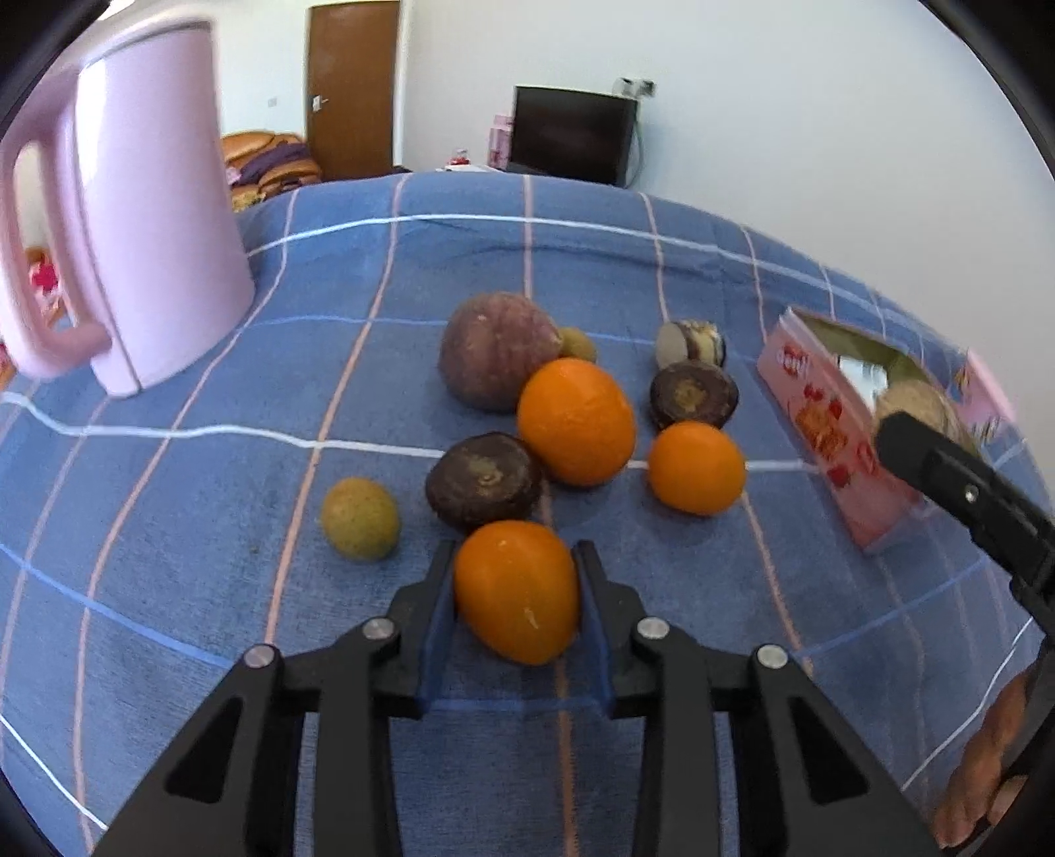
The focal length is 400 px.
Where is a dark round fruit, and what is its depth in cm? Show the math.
Position in the image: (488, 477)
Opposite edges: (426, 496), (540, 467)
Apparent span = sqrt((540 - 426)^2 + (496 - 467)^2) = 118 px
Actual span: about 3.8 cm
Distance = focal length * actual span / apparent span = 400 * 3.8 / 118 = 12.9 cm
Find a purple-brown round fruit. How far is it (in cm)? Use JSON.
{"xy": [500, 337], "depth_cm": 14.6}
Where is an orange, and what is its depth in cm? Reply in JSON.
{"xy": [514, 572], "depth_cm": 9.6}
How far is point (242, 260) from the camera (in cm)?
20.6
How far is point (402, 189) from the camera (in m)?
0.232
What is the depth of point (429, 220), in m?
0.233
